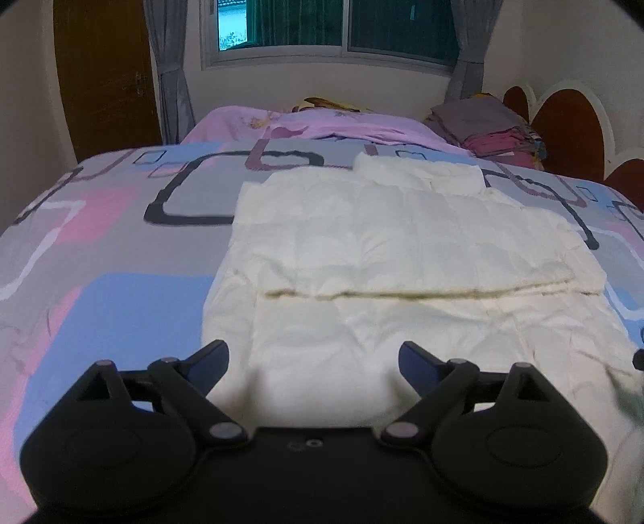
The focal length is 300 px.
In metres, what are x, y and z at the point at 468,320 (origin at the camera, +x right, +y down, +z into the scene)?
(0.134, 0.041, 0.240)

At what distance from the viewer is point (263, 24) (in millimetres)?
1341

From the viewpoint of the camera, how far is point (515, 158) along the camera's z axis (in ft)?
3.81

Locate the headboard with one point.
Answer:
(572, 133)

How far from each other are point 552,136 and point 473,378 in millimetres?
1825

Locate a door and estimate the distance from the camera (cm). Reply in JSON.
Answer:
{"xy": [105, 73], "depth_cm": 127.4}

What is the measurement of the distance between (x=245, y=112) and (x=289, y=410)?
115.1 cm

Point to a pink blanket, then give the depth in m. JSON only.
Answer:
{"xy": [322, 125], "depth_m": 0.728}

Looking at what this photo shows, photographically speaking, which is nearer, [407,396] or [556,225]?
[407,396]

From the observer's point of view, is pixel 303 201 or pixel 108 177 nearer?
pixel 303 201

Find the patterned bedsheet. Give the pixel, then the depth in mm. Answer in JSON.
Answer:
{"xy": [101, 262], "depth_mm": 307}

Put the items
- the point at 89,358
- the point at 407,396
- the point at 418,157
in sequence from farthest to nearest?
the point at 418,157 → the point at 89,358 → the point at 407,396

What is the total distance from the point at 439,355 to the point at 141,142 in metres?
2.17

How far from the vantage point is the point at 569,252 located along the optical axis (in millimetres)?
305

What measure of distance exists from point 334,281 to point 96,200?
0.45 m

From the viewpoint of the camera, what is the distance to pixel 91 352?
0.710 ft

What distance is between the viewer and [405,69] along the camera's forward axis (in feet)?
5.00

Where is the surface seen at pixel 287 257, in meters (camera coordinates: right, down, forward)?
(-0.028, -0.016, 0.292)

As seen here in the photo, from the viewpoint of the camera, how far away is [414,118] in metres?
1.72

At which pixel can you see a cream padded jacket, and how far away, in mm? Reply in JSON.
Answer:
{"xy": [403, 242], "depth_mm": 295}

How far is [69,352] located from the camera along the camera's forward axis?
0.692 ft

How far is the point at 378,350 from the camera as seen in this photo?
0.22 metres
